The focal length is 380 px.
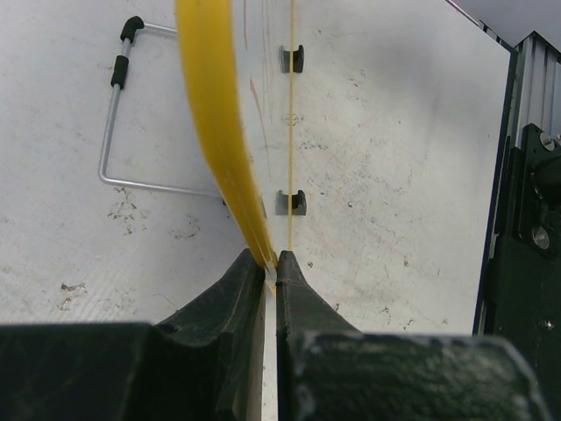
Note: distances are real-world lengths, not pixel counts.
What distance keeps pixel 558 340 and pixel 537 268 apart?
0.083m

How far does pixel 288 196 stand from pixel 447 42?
0.368m

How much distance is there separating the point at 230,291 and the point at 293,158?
0.904ft

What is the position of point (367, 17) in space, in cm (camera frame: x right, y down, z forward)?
(11.0, -24.3, 47.7)

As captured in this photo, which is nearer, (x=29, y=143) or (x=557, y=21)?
(x=29, y=143)

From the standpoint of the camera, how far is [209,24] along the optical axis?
4.6 centimetres

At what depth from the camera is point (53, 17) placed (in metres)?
0.316

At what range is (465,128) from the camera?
48.5cm

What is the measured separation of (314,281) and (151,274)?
0.136 m

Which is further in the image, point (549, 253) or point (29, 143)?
point (549, 253)

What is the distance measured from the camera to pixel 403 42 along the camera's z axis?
490mm

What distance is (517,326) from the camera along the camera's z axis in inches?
15.92

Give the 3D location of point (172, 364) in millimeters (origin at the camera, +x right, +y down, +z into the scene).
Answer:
(-13, 18, 44)

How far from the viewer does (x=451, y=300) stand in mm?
386

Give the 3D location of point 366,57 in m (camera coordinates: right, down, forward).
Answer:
(0.103, -0.182, 0.452)

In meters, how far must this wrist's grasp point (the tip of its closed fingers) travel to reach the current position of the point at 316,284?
0.190

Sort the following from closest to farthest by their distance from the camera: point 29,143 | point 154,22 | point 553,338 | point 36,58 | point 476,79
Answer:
point 29,143
point 36,58
point 154,22
point 553,338
point 476,79

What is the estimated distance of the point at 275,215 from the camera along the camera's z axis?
0.331 m

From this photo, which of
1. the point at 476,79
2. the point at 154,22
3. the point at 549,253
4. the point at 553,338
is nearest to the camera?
the point at 154,22

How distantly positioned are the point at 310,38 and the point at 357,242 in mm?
235

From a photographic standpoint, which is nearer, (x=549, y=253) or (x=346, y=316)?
(x=346, y=316)

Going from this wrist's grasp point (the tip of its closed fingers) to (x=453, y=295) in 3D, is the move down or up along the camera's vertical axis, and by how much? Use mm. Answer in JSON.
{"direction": "down", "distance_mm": 69}

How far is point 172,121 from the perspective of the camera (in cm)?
32.7

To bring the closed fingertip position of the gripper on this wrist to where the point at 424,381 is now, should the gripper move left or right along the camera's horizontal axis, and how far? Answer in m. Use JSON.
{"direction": "right", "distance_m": 0.016}

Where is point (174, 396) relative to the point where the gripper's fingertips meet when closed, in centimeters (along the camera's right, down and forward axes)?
(-0.9, 0.4, -10.3)

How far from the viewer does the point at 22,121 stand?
280 millimetres

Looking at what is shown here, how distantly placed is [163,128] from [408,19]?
0.382 m
